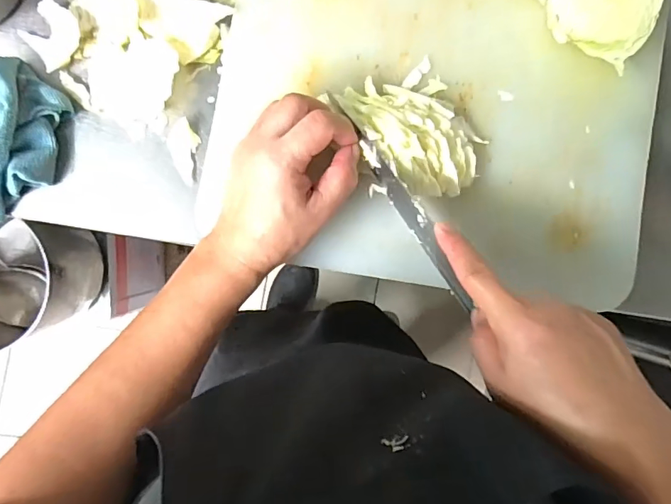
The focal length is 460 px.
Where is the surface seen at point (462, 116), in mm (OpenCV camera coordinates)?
(116, -124, 408)

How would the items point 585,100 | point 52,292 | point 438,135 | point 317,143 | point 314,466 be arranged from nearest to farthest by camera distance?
point 314,466
point 317,143
point 438,135
point 585,100
point 52,292

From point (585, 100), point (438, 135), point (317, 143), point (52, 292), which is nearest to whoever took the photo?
point (317, 143)

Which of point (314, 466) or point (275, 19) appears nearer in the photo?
point (314, 466)

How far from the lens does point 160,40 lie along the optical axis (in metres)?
0.390

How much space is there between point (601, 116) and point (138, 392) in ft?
1.441

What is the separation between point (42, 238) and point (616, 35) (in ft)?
2.538

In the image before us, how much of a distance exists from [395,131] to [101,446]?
28.6cm

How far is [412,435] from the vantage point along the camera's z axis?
239 millimetres

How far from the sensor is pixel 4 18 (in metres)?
0.409

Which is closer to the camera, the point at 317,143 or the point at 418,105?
the point at 317,143

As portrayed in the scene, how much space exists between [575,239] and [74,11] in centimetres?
48.5

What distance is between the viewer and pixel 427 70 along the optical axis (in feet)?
1.316

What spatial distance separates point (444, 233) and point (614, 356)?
12.4 cm

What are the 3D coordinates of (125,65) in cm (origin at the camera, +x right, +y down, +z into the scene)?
(-18.2, -16.4, 40.6)

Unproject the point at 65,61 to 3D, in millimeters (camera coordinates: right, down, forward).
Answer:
(-234, -168, 410)

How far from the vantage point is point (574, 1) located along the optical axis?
356mm

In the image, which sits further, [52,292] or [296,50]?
[52,292]

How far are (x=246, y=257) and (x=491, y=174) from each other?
0.229 meters

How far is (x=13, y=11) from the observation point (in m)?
0.409

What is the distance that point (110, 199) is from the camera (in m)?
0.427

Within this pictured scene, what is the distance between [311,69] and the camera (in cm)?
40.0

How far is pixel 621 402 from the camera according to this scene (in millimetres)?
242
